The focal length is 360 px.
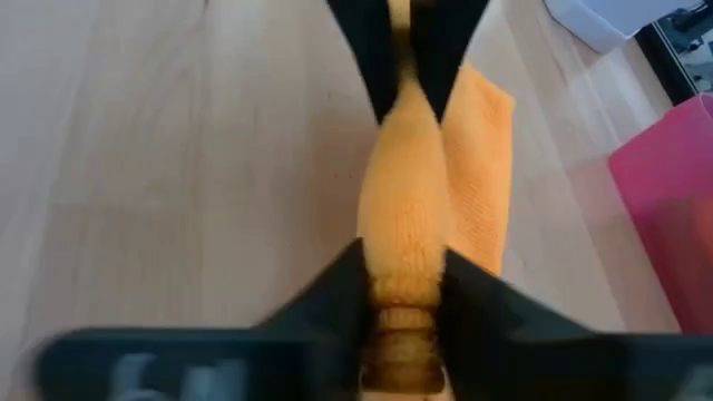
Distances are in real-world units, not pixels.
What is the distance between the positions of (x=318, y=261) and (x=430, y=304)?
81 mm

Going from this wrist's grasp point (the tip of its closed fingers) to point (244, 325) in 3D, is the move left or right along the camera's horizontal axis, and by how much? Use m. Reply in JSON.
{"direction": "left", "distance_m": 0.052}

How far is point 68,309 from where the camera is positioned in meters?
0.111

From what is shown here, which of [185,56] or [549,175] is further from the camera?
[549,175]

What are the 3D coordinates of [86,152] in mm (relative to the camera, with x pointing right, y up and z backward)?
(-100, 18, -131)

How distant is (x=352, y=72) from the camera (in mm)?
211

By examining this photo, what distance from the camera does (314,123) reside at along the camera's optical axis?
183mm

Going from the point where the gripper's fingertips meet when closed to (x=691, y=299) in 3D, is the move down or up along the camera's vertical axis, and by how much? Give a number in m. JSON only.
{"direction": "down", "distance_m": 0.045}

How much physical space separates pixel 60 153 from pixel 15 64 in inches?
1.59

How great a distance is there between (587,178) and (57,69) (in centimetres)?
32.7

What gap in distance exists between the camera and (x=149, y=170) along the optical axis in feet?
0.454

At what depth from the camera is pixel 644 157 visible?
26.1cm

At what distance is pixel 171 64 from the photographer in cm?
16.1

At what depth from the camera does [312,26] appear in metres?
0.213

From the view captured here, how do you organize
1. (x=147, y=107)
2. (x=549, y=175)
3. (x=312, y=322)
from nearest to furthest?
1. (x=312, y=322)
2. (x=147, y=107)
3. (x=549, y=175)

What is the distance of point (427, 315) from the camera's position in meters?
0.079

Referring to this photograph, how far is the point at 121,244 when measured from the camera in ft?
0.407

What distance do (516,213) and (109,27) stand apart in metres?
0.232

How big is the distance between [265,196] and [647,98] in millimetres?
454

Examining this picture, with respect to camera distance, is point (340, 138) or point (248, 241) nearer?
point (248, 241)

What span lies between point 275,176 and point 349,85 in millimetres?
77

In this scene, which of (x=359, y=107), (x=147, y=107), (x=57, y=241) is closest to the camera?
(x=57, y=241)

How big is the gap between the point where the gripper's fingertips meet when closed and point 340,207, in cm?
6.5

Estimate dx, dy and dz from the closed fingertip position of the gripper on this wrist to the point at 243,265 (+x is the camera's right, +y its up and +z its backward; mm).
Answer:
(-55, -7, -30)

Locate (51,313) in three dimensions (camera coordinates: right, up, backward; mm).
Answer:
(-93, -34, -109)

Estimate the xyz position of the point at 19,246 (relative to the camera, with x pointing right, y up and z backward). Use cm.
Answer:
(-10.6, -1.4, -11.2)

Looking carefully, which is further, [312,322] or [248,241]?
[248,241]
